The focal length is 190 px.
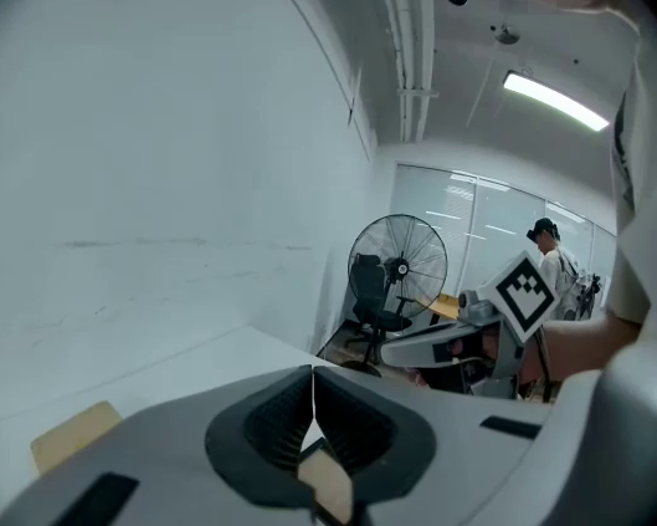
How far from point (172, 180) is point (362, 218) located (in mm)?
2074

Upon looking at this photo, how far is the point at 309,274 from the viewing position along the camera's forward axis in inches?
45.19

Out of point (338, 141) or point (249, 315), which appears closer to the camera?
point (249, 315)

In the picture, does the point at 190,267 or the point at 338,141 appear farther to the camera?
the point at 338,141

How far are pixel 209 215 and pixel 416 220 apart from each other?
1.334 meters

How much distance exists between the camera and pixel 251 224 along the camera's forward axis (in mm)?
603

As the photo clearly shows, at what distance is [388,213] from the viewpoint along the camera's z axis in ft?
8.087

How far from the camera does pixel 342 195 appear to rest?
141.3cm

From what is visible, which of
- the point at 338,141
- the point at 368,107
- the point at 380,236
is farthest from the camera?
the point at 368,107

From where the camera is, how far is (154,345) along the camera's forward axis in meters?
0.332

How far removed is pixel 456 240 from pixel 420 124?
1.491 metres

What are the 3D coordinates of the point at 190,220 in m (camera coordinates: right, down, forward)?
(-0.341, -0.110, 0.393)

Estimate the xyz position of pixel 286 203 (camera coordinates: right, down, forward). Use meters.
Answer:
(-0.177, -0.256, 0.768)

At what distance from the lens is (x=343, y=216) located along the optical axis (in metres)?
1.551

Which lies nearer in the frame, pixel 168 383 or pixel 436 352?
pixel 436 352

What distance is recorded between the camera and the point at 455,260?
2228mm

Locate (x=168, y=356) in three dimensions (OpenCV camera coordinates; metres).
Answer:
(-0.431, 0.252, 0.370)

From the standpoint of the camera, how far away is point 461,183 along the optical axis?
2140mm

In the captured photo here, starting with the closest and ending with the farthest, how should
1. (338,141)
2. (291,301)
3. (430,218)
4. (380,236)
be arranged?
(291,301) → (338,141) → (380,236) → (430,218)

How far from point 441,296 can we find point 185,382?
233.8cm

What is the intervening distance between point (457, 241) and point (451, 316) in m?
1.164

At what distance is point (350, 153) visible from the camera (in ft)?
4.635

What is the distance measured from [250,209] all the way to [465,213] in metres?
2.621
